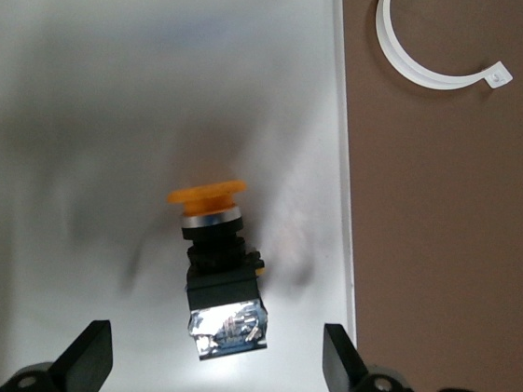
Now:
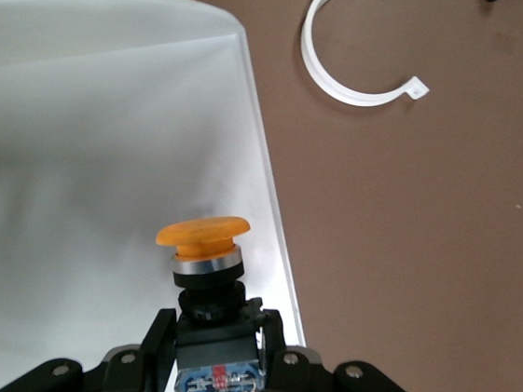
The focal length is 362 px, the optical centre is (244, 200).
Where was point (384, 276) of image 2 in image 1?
[429, 274]
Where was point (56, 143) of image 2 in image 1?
[117, 69]
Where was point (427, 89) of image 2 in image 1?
[510, 78]
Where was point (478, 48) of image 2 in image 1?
out of view
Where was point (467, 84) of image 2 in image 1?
out of view
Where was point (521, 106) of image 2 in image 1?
out of view
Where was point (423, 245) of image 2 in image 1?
[477, 247]
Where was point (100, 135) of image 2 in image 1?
[165, 66]
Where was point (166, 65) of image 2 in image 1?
out of view
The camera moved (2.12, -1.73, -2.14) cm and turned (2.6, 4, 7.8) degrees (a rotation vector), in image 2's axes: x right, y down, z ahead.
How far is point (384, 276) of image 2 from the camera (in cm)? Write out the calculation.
Same point in image 1: (429, 274)
Lens distortion: small
With the camera's turn undone = (429, 274) rotated by (-2.6, -4, -7.8) degrees = (409, 265)
Disparity in x = 409 - 384 = 25 px
Pixels from centre = 409 - 244 = 165 px
Depth = (focal length * move right - pixels from centre * move ahead) / disparity = (362 * 2.12 - 165 * (-2.14)) / 25 = (767.44 - (-353.1)) / 25 = 1120.54 / 25 = 44.8 cm
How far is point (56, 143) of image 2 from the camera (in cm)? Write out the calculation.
Same point in image 1: (117, 69)
Lens distortion: small
With the camera's turn undone = (117, 69) rotated by (-2.6, -4, -7.8) degrees = (74, 104)
Disparity in y = 104 - 143 = -39 px
Pixels from centre = 104 - 200 = -96 px
Depth = (focal length * move down - pixels from centre * move ahead) / disparity = (362 * (-1.73) - (-96) * (-2.14)) / (-39) = (-626.26 - 205.44) / (-39) = -831.7 / (-39) = 21.3 cm
